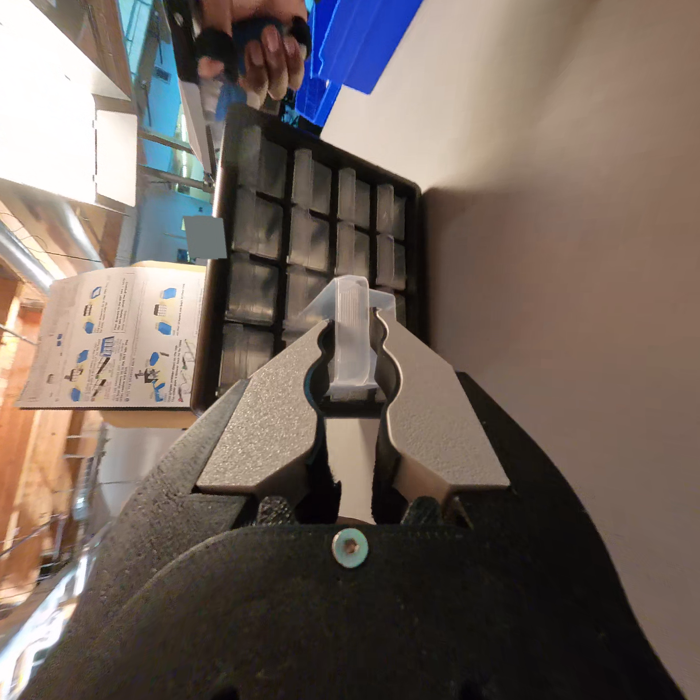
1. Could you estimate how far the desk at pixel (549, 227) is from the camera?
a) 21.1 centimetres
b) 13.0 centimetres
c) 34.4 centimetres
a) 21.1 centimetres
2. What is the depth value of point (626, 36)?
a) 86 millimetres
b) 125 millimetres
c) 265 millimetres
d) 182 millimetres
d) 182 millimetres
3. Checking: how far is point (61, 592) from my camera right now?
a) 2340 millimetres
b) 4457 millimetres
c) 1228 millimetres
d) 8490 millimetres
b) 4457 millimetres
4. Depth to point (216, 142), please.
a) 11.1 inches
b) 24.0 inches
a) 11.1 inches
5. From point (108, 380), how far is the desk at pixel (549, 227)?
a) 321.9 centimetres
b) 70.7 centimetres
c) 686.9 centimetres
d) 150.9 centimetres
b) 70.7 centimetres
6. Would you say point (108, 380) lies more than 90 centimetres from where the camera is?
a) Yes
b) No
b) No
